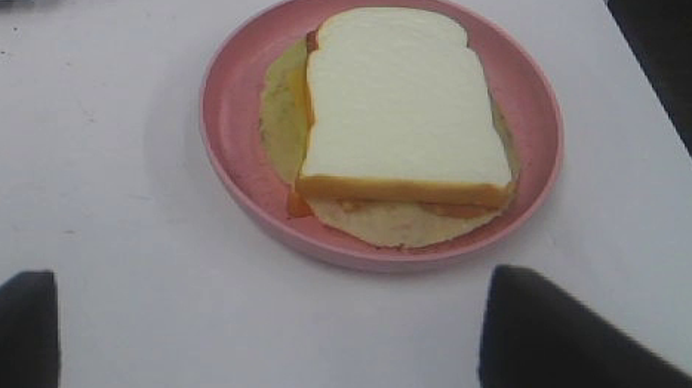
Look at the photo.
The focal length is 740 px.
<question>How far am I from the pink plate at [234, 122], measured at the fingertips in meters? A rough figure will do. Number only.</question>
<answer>0.33</answer>
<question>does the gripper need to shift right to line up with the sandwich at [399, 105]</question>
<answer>Yes</answer>
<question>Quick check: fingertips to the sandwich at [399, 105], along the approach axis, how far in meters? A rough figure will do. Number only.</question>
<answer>0.28</answer>
